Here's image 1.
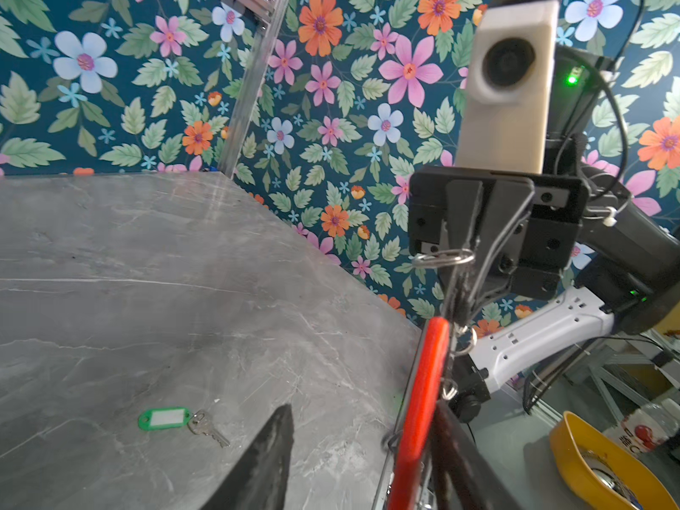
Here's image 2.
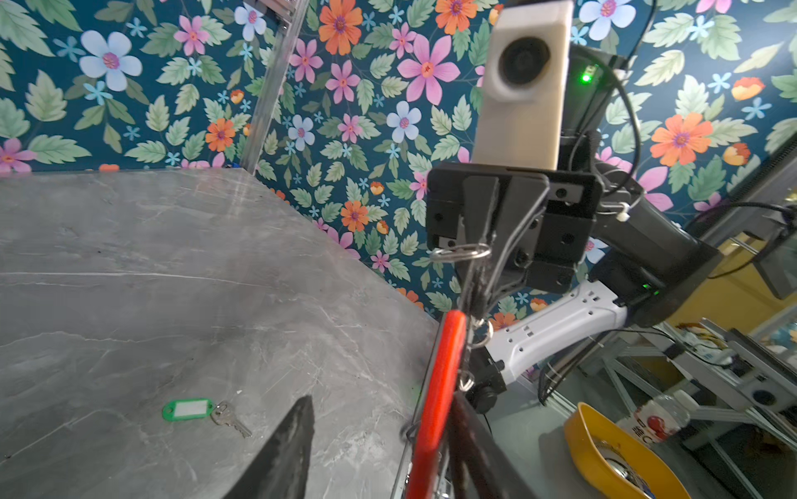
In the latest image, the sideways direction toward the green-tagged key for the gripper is left.
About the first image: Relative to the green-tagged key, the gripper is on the right.
